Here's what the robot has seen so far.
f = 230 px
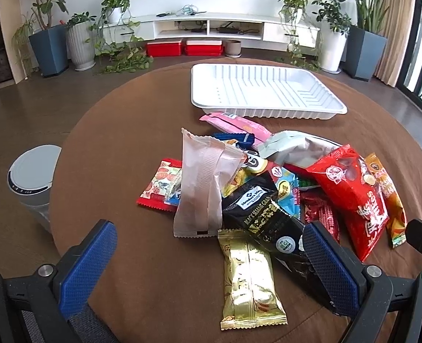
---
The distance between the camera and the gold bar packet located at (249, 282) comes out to 15.6 centimeters.
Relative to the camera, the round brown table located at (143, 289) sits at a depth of 16.0 centimeters.
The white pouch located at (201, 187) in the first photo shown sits 14.6 centimeters from the camera.
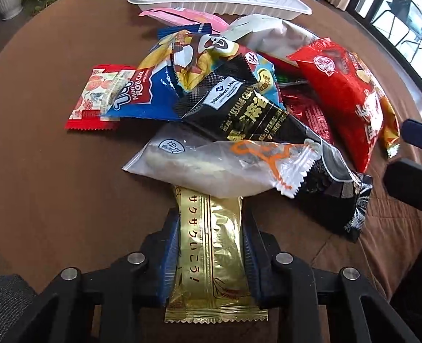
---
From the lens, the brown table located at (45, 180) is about 11.3 centimeters away.
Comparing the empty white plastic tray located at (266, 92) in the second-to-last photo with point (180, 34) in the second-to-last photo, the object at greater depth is point (180, 34) in the second-to-last photo.
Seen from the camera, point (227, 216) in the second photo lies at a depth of 10.5 centimeters.
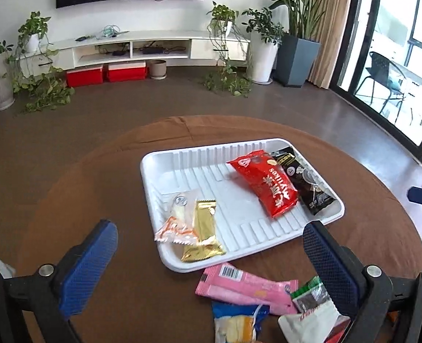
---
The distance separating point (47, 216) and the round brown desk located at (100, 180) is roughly 11.6 centimeters.
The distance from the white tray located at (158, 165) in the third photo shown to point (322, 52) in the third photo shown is 283.6 centimeters.
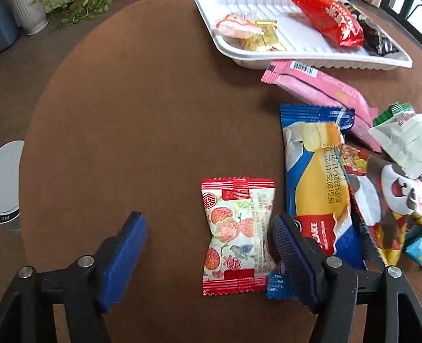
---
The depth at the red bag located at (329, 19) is 22.8 centimeters.
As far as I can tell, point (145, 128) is 18.9 centimeters from the camera.
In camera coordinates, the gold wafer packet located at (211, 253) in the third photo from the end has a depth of 9.7 centimeters.
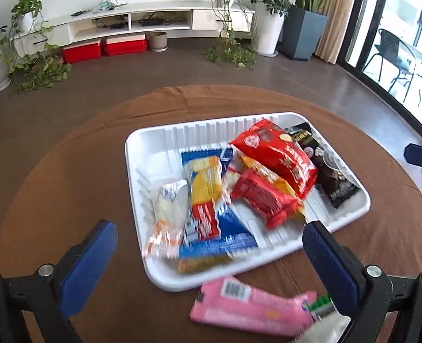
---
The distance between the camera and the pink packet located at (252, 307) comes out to 17.2 centimeters.
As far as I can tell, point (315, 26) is 181.1 centimeters from the camera.
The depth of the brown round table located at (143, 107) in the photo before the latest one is 20.0 centimeters.
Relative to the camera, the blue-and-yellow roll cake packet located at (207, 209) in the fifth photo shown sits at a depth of 19.7 centimeters.
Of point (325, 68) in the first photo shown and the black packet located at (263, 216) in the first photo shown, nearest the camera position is the black packet located at (263, 216) in the first photo shown.
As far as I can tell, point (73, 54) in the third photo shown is 140.4 centimeters from the camera.
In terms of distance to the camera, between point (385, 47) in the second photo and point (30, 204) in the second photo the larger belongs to point (385, 47) in the second photo.
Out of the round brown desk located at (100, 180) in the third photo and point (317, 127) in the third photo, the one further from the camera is point (317, 127) in the third photo.
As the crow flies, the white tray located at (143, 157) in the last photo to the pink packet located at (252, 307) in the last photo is 22.6 centimeters.
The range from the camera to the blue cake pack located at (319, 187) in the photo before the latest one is 13.1 centimeters.
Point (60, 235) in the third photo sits 27.0 centimeters from the camera.
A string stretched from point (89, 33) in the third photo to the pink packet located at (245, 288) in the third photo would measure 223.7 centimeters.
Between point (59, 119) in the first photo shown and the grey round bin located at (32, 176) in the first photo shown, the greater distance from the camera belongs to point (59, 119) in the first photo shown.
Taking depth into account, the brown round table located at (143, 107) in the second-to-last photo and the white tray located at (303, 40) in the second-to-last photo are 22.7 centimeters apart.
